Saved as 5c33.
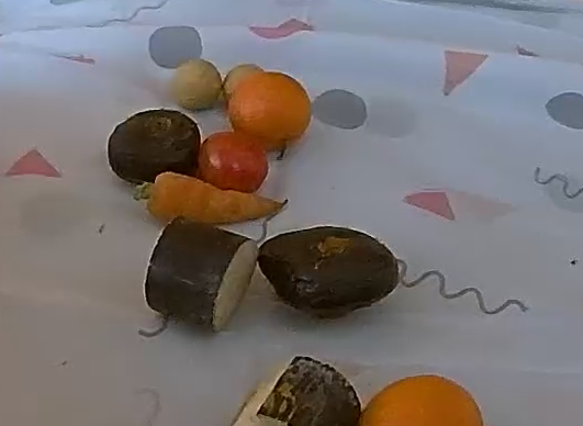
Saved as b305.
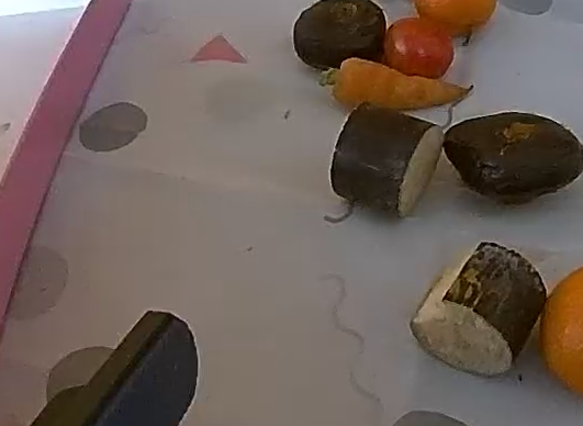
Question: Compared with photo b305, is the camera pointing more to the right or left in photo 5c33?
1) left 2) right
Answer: 2) right

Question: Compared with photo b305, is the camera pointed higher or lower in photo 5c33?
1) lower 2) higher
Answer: 2) higher

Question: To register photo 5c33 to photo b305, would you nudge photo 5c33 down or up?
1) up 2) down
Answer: 1) up

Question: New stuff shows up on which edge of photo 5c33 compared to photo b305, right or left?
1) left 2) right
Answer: 2) right

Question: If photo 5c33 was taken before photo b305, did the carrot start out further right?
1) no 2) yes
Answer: 1) no

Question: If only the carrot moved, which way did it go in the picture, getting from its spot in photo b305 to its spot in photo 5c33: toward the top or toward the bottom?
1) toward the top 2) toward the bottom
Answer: 2) toward the bottom

